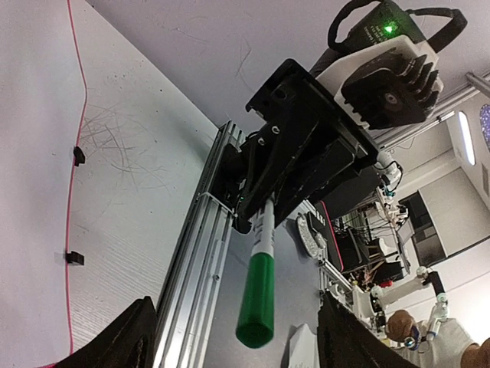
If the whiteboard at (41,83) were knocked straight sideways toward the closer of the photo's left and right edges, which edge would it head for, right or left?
left
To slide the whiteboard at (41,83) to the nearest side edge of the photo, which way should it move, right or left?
left
